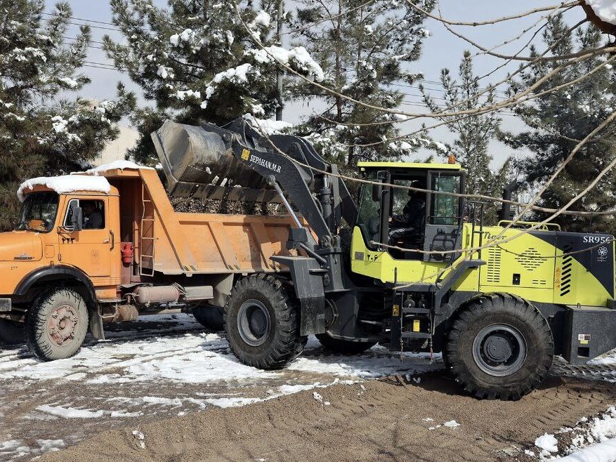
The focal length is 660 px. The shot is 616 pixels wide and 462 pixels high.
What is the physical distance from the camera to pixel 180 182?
10.4m

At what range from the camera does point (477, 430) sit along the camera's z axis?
6313 millimetres

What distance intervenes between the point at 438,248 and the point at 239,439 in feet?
11.3

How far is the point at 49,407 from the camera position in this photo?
6978 mm

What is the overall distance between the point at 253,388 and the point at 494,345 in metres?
2.80

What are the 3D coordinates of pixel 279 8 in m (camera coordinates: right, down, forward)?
(-0.71, -5.48, 16.25)

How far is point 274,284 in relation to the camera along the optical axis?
29.2ft

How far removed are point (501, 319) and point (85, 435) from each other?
177 inches

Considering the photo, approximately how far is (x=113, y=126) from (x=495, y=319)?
1168 centimetres

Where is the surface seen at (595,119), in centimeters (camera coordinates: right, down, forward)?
(513, -199, 1174)

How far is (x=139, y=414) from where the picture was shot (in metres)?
6.69

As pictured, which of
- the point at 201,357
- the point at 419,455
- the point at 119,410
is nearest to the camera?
the point at 419,455

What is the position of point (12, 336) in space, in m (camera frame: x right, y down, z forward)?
(-4.66, 1.67, 10.47)

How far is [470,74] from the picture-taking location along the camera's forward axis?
61.1 feet

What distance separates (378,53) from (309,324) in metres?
10.9

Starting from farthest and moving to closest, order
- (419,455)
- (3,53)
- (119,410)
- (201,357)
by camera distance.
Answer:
(3,53), (201,357), (119,410), (419,455)

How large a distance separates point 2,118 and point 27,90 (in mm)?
1471

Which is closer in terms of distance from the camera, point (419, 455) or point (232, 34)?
point (419, 455)

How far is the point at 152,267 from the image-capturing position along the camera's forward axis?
1048 cm

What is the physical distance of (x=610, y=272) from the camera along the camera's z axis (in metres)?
7.79

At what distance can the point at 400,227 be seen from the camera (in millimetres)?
8339

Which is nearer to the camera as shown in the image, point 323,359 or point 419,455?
point 419,455

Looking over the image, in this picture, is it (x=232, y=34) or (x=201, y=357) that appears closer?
(x=201, y=357)
